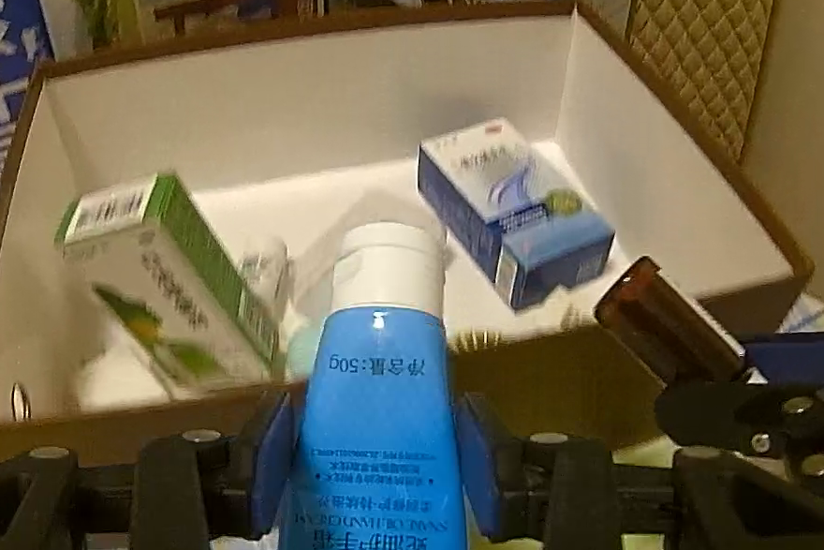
Input: need width of the white cap
Output: roughly 1.0 inches
Input: which is nearer, the brown bottle at 668,333 or the small white-capped blue bottle at 372,523
Output: the small white-capped blue bottle
